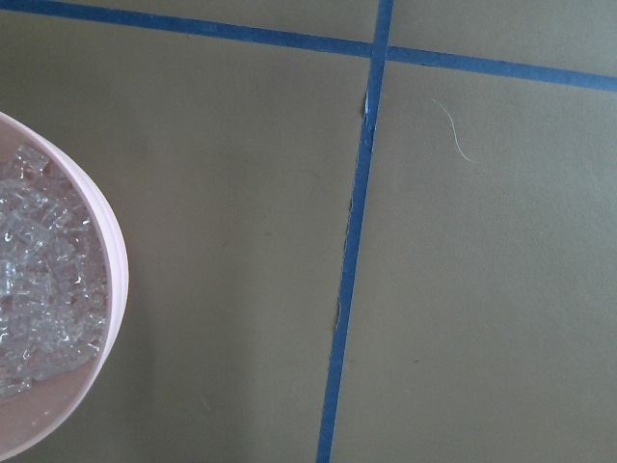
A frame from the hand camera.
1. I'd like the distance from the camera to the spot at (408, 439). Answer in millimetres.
337
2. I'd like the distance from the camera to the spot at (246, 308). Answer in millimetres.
328
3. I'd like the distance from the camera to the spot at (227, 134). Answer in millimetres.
317
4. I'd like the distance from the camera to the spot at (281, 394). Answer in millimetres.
333
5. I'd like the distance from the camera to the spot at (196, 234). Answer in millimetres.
323
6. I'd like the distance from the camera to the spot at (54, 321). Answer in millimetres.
284
